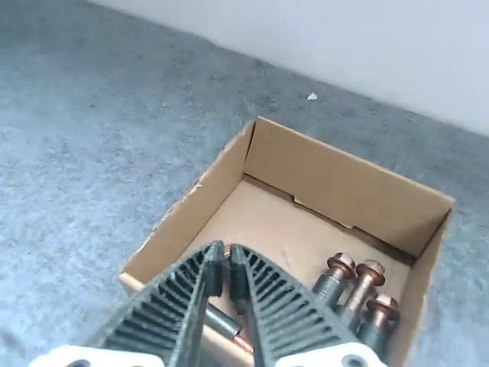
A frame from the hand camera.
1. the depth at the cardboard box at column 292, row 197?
Approximately 28.2 cm.
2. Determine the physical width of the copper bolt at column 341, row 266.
Approximately 1.8 cm.
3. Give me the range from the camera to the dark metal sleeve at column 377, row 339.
Approximately 20.5 cm.
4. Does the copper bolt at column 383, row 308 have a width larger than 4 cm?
No.
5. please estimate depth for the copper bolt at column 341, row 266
Approximately 23.2 cm.
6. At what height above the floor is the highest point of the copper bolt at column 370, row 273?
Approximately 2.1 cm.
